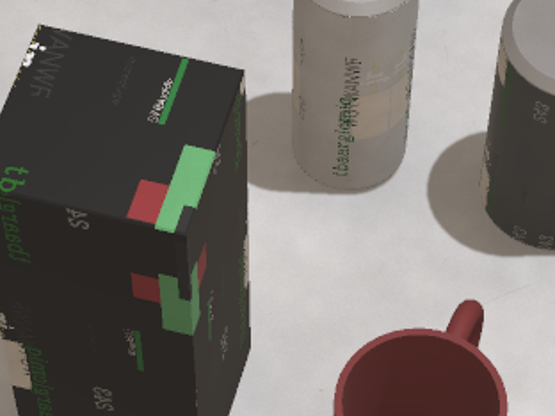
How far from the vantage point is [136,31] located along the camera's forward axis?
40.70 inches

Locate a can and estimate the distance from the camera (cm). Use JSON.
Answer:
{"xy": [353, 50], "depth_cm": 89.2}

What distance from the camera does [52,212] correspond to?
74.1cm

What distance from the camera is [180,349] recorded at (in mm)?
797

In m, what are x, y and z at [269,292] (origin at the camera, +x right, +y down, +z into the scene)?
(-0.004, 0.038, 0.952)

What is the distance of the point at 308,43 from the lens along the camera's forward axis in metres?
0.903

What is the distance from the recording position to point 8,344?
0.831 meters

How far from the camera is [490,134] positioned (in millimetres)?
934

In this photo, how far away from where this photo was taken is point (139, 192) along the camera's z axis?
2.425ft

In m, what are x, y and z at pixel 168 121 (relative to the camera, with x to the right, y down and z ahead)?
(-0.038, -0.030, 0.756)

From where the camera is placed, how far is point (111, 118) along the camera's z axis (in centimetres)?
75.7

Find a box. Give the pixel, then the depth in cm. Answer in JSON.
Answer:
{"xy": [120, 253], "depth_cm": 75.2}
